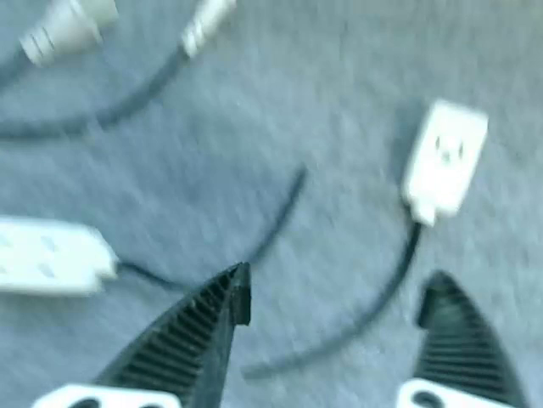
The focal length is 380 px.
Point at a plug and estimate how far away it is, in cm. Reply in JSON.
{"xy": [442, 165], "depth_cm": 18.8}
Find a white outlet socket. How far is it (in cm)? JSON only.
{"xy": [49, 257], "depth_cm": 17.7}
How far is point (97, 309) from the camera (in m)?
0.188
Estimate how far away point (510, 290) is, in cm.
20.2
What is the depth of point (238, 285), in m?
0.116
